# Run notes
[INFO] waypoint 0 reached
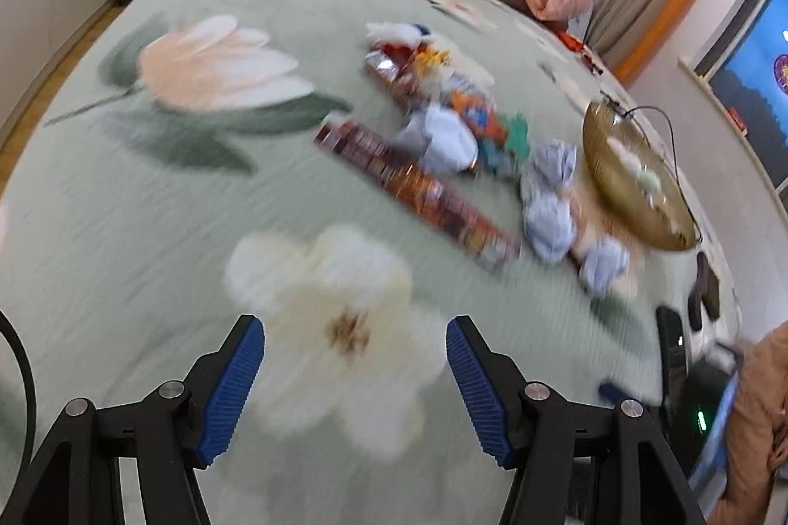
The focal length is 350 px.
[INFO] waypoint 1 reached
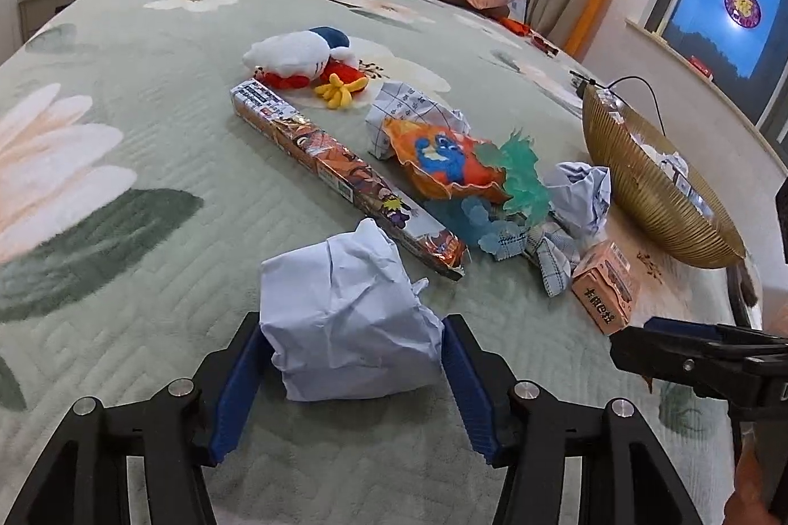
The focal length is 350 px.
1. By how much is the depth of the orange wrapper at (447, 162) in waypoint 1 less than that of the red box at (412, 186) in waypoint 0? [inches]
3
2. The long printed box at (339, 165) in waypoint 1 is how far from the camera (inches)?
6
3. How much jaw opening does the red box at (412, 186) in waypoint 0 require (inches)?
1
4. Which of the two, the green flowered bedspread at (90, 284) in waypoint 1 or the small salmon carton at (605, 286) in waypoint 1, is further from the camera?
small salmon carton
